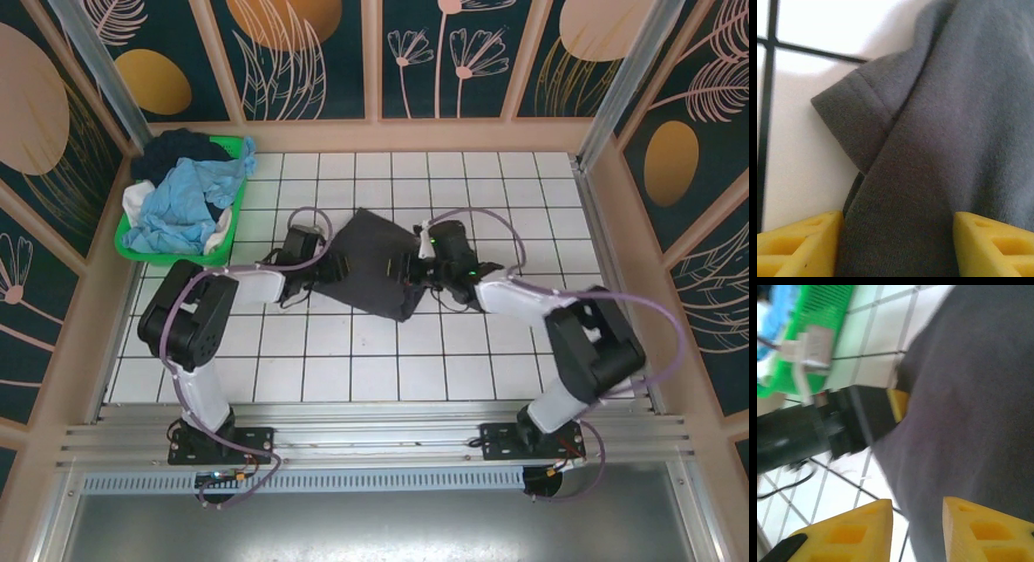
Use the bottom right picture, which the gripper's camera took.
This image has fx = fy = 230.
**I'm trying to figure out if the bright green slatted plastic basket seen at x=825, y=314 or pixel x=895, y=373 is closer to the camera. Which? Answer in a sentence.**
Pixel x=895, y=373 is nearer.

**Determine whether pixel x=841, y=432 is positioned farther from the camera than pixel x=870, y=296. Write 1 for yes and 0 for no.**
0

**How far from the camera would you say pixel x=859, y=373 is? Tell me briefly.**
Roughly 0.391 meters.

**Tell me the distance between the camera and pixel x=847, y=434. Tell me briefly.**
0.214 meters.

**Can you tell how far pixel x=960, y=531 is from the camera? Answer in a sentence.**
I'd say 0.063 meters.

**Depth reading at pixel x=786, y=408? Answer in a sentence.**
Pixel x=786, y=408 sits about 0.236 meters away.

